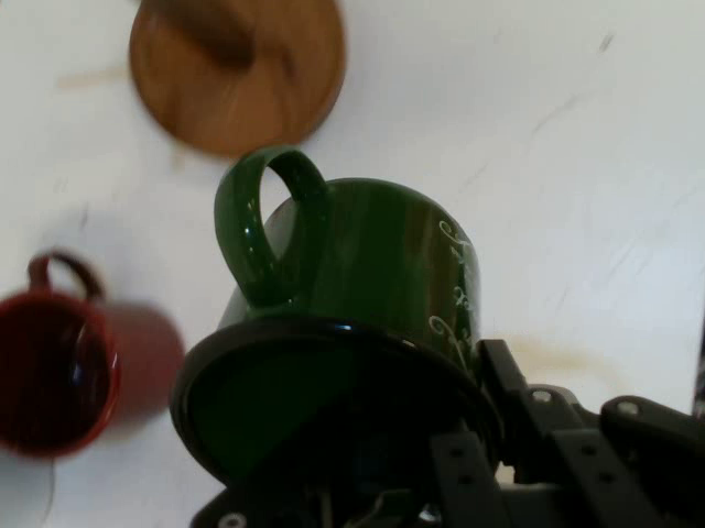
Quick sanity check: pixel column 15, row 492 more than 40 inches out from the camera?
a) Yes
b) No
b
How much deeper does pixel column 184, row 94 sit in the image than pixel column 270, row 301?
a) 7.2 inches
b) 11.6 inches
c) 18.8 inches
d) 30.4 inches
b
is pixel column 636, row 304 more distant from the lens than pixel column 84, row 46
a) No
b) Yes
a
